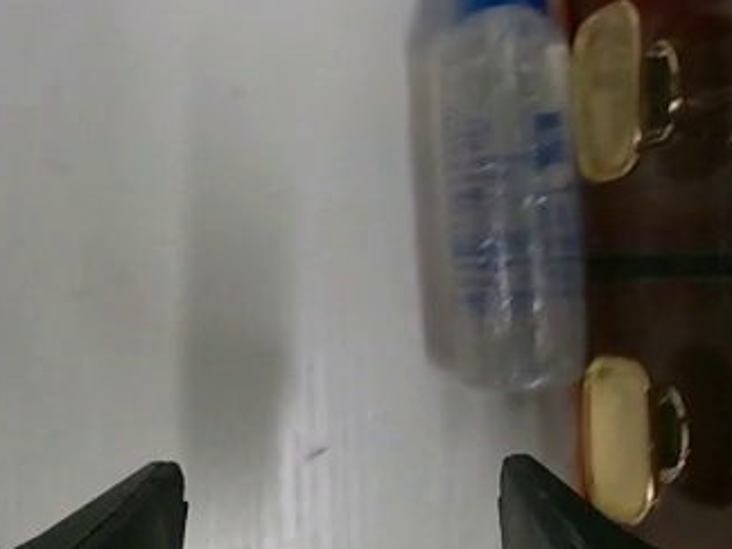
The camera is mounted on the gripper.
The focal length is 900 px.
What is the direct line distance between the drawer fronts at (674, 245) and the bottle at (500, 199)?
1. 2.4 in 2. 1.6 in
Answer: 2
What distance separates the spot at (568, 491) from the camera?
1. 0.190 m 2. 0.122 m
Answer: 2
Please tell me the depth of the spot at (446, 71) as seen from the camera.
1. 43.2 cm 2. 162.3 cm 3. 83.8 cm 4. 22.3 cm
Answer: 4
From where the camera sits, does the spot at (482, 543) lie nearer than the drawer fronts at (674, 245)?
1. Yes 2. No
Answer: 2
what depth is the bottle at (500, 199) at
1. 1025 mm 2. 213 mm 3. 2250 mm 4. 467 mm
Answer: 2
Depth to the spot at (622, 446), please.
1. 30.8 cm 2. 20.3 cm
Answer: 2
